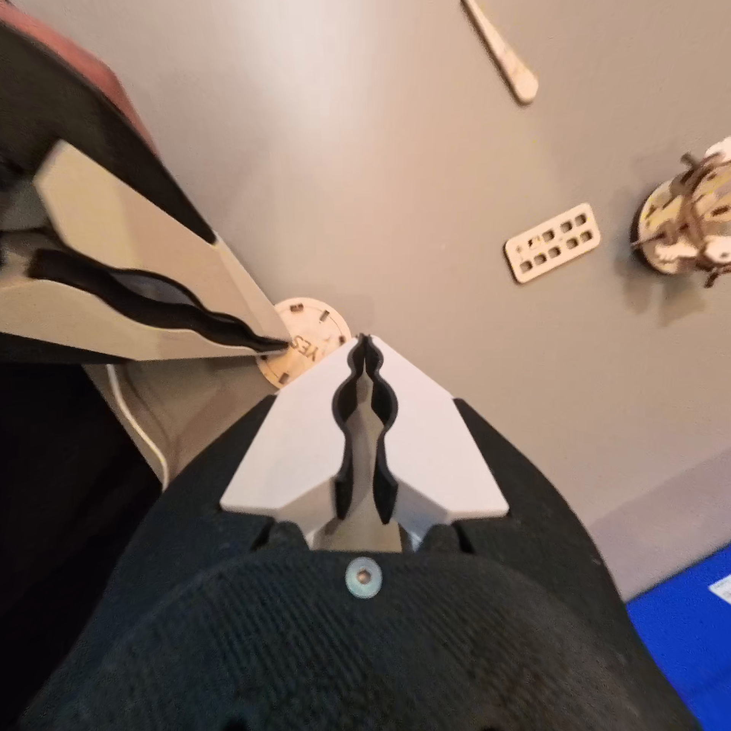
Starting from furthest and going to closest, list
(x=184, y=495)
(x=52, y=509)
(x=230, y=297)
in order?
(x=52, y=509), (x=230, y=297), (x=184, y=495)

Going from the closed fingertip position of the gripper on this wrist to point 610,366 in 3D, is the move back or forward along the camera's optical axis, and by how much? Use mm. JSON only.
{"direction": "forward", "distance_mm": 37}

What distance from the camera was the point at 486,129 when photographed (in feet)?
0.544

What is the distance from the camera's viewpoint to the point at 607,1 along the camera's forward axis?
164mm

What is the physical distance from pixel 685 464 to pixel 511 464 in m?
0.222

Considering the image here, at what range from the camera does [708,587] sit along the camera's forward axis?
0.195m

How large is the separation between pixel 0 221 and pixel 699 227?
28.2 centimetres

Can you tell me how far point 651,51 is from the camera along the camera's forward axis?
0.169 meters

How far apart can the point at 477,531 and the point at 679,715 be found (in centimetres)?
3.1

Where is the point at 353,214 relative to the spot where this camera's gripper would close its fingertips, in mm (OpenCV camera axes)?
(-7, -67, 12)

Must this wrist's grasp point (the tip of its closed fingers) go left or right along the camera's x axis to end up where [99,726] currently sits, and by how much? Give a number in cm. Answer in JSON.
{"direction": "left", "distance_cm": 3.2}

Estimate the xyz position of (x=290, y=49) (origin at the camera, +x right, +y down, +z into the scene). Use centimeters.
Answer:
(-3.7, -15.6, 15.2)

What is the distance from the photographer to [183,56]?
0.147 metres

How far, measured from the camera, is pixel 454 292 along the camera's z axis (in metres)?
0.175

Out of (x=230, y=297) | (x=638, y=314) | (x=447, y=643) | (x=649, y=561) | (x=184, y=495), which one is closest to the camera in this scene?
(x=447, y=643)

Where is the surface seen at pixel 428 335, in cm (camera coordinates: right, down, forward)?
(3.7, -1.7, 17.7)

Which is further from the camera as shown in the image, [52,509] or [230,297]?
[52,509]

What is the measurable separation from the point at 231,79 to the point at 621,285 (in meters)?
0.241

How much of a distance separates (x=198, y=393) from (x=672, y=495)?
1.003 ft

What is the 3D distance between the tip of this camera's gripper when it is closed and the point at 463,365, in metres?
0.066

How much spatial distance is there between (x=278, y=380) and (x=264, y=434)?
3.60 inches

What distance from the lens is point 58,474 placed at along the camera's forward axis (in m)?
0.150

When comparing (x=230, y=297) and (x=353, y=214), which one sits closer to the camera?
(x=230, y=297)

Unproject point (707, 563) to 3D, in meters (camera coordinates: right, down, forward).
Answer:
(0.231, 0.134, 0.207)

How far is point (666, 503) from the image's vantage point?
8.04 inches

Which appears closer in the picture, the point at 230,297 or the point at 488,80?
the point at 230,297

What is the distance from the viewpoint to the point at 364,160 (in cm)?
16.2
